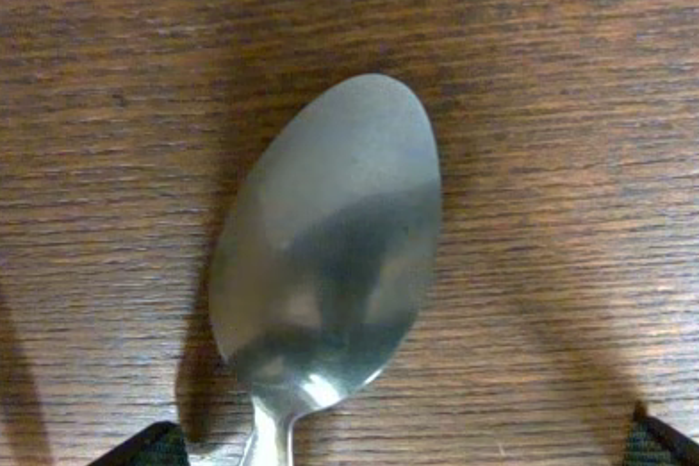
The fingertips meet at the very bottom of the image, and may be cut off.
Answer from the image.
Measured from the camera, the spoon located at (330, 233) is 3.0 in away.
To point right at the spoon located at (330, 233), I need to shift 0.4 in to the left and 1.6 in up.
